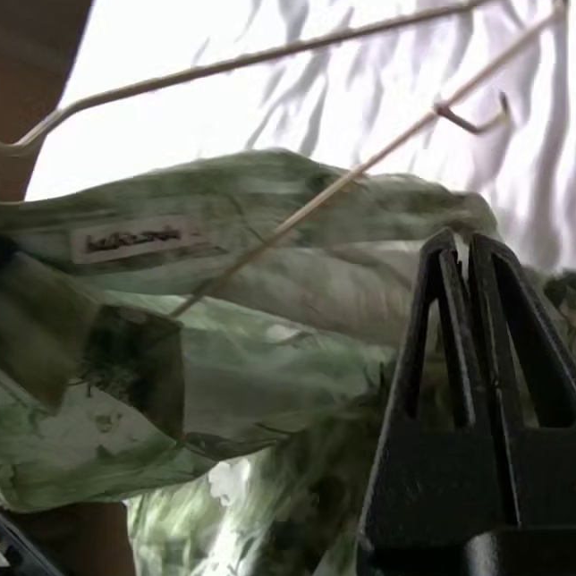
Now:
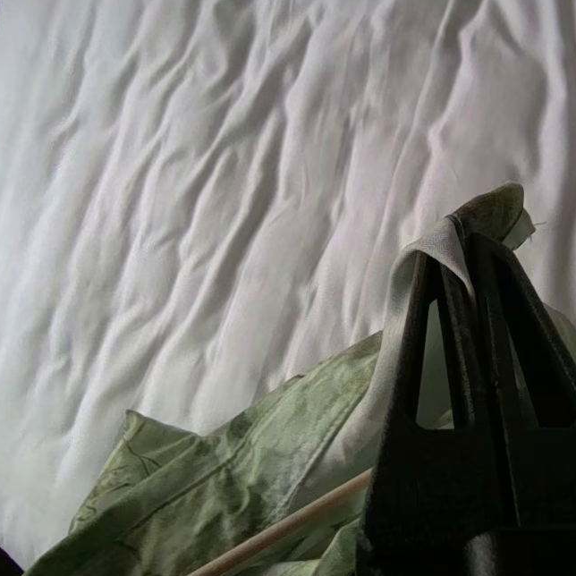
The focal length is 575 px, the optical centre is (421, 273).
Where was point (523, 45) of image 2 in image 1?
[523, 22]
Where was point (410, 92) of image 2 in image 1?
[432, 62]
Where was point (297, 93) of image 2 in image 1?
[340, 65]
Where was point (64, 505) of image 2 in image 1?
hidden
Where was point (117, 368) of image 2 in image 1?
hidden
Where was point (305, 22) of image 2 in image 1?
[350, 7]
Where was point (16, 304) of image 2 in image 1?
hidden
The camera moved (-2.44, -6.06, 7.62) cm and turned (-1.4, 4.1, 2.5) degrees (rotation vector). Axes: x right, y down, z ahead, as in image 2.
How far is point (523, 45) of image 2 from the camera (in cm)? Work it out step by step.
Same point in image 1: (523, 22)
Lens distortion: small
Without the rotation = (523, 22) rotated by (1.4, -4.1, -2.5) degrees = (471, 4)
Disparity in x = 471 - 523 = -52 px
Pixels from centre = 471 - 421 = 50 px
Depth = (focal length * move right - pixels from centre * move ahead) / disparity = (575 * (-2.44) - 50 * 7.62) / (-52) = (-1403 - 381) / (-52) = -1784 / (-52) = 34.3 cm
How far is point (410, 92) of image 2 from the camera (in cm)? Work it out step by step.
Same point in image 1: (432, 62)
Lens distortion: small
Without the rotation = (432, 62) rotated by (1.4, -4.1, -2.5) degrees = (381, 46)
Disparity in y = 46 - 92 = -46 px
Pixels from centre = 46 - 273 = -227 px
Depth = (focal length * move down - pixels from centre * move ahead) / disparity = (575 * (-6.06) - (-227) * 7.62) / (-46) = (-3484.5 - (-1729.74)) / (-46) = -1754.76 / (-46) = 38.1 cm
